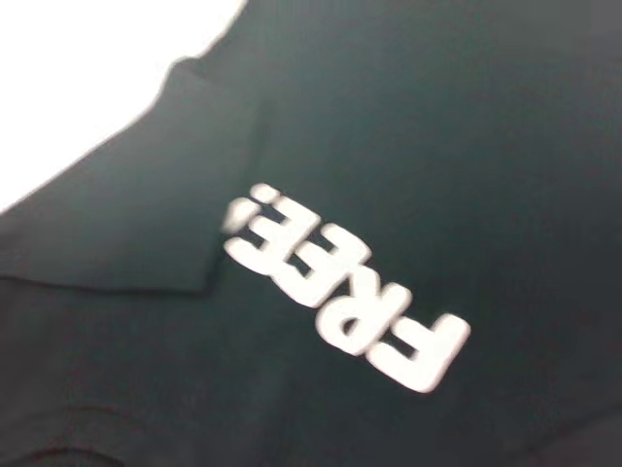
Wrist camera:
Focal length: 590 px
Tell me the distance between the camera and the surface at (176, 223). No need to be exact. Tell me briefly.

0.40 meters or so.

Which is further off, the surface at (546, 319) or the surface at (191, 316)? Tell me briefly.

That would be the surface at (191, 316).

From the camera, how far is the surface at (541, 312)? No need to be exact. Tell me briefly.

Its depth is about 0.30 meters.

